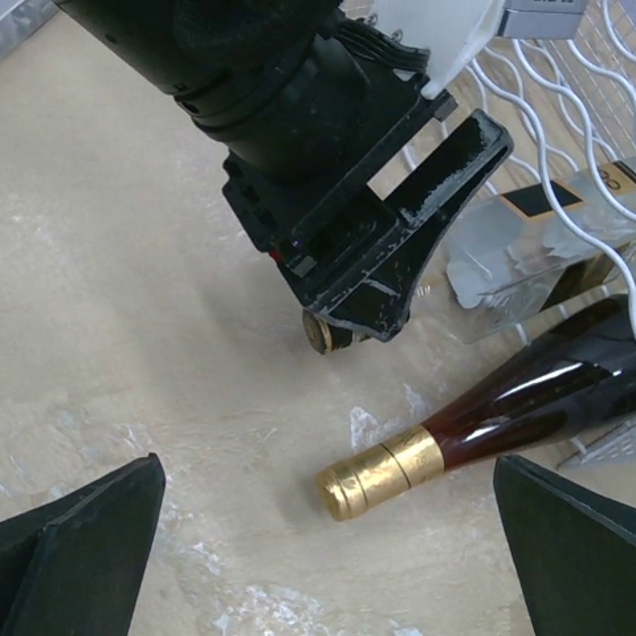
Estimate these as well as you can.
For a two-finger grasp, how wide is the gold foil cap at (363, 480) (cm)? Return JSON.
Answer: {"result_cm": 2.7}
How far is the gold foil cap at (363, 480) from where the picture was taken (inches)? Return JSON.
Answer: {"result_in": 11.5}
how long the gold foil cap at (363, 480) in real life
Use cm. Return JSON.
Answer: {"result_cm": 6.6}
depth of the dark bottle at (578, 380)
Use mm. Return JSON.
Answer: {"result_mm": 322}
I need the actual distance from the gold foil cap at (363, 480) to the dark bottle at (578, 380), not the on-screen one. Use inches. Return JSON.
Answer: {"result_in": 5.3}
